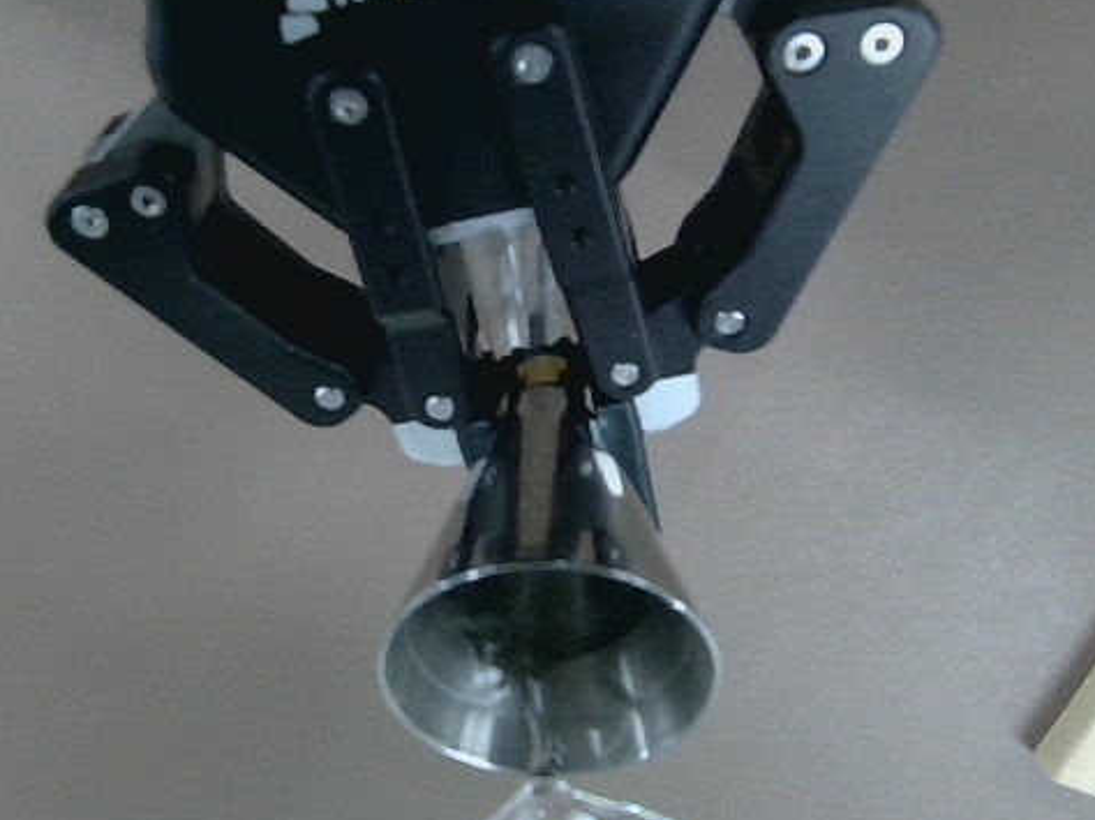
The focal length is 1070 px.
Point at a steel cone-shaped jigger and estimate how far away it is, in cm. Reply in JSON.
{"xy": [548, 647], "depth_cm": 17.2}
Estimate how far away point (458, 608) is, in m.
0.17
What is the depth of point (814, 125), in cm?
14.3
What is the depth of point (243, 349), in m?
0.18
